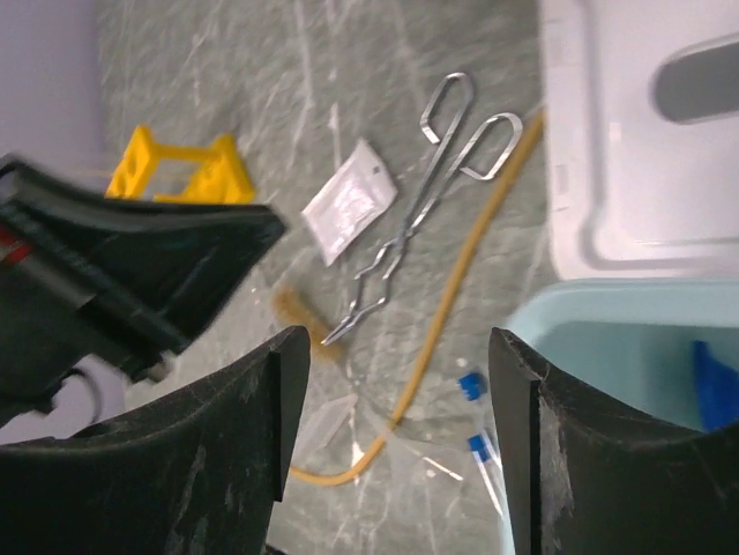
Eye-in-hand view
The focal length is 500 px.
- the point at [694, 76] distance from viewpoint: 23 centimetres
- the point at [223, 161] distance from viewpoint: 53 centimetres
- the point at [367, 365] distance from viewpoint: 42 centimetres
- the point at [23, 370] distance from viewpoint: 22 centimetres
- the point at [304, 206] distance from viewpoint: 46 centimetres
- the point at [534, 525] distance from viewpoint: 9 centimetres
